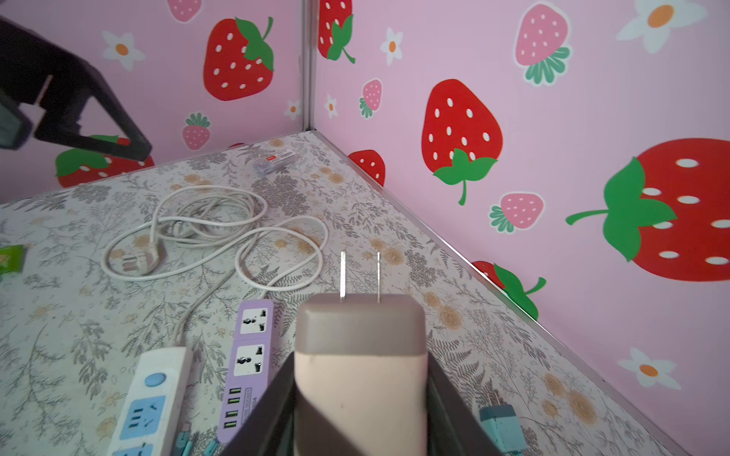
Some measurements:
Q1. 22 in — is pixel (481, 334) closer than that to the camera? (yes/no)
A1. yes

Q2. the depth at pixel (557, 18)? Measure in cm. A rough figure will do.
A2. 34 cm or so.

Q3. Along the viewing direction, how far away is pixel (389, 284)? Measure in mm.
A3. It's roughly 480 mm from the lens.

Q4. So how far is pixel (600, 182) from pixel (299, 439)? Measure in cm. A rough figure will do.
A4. About 47 cm apart.

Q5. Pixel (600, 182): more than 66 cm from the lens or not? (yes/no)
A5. no

